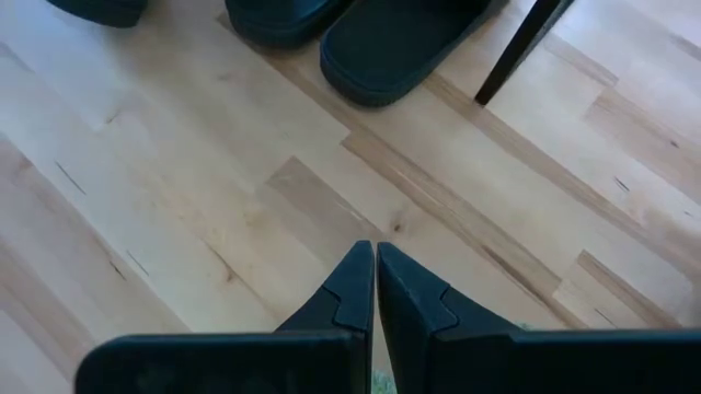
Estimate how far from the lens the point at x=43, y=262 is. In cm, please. 24.1
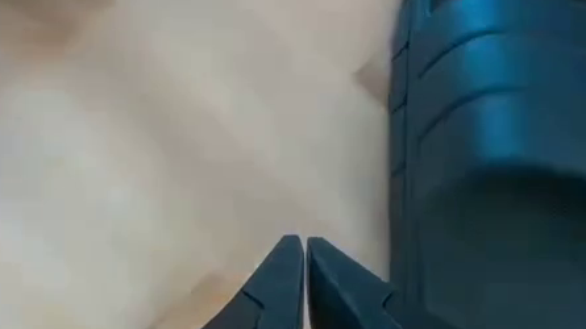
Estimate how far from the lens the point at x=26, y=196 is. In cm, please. 13.6
